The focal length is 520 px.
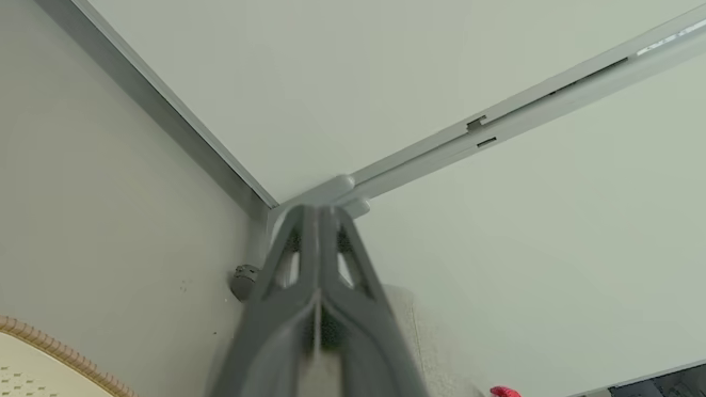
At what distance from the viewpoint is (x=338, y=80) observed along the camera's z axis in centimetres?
84.6

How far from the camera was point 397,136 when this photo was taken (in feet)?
3.036

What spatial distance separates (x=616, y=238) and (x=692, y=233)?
0.489 feet

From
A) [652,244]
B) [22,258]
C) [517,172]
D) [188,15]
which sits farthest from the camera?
[652,244]

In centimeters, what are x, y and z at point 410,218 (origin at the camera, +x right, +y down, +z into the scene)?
(11.3, 3.8, 105.1)

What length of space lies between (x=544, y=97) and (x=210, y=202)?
0.601 meters

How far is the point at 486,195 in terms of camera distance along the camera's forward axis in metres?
1.020

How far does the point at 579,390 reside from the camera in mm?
1494

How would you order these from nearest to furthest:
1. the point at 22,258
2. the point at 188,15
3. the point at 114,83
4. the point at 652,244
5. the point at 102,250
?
1. the point at 22,258
2. the point at 102,250
3. the point at 188,15
4. the point at 114,83
5. the point at 652,244

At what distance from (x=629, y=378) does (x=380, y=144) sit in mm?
1017

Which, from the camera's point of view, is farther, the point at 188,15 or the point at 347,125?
the point at 347,125

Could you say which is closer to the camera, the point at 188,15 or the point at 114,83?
the point at 188,15

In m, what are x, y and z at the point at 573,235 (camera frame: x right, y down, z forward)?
(0.442, 0.073, 1.097)

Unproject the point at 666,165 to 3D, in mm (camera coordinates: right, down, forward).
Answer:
(562, -59, 987)

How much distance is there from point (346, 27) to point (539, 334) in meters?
0.913

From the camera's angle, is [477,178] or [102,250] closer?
[102,250]

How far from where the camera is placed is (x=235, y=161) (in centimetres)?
94.2

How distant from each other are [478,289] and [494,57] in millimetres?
562

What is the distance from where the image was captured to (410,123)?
0.908 m

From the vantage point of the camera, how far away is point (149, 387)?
2.152 feet

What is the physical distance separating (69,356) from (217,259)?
48.6 centimetres

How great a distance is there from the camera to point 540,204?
40.92 inches

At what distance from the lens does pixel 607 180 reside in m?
1.006
